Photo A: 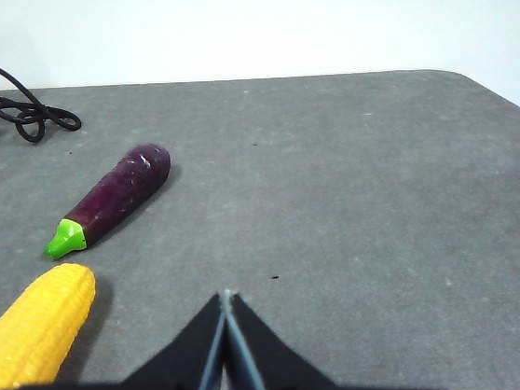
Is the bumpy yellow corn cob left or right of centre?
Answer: Left.
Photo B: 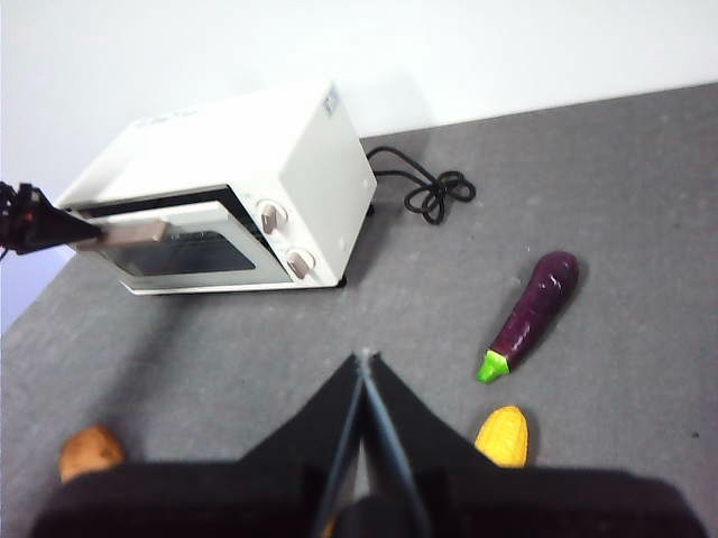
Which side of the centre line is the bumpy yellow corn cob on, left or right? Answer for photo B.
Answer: Right.
